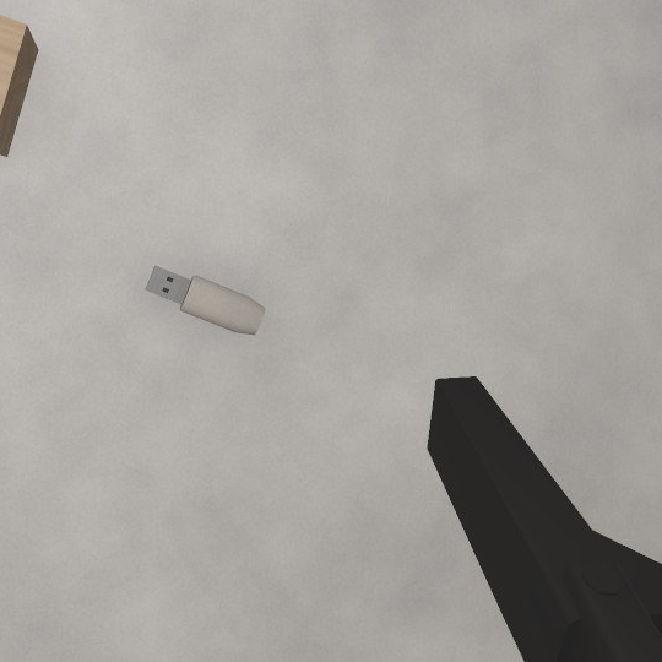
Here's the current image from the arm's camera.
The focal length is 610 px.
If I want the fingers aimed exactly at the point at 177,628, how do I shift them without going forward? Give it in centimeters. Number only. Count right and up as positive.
(-1.2, -10.3)
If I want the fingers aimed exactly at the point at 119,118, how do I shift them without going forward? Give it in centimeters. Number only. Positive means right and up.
(-2.6, +4.6)
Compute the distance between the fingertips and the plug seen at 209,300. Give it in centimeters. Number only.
6.3
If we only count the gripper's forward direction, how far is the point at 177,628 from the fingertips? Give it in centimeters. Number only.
2.7
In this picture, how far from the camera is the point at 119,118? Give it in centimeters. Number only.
18.8
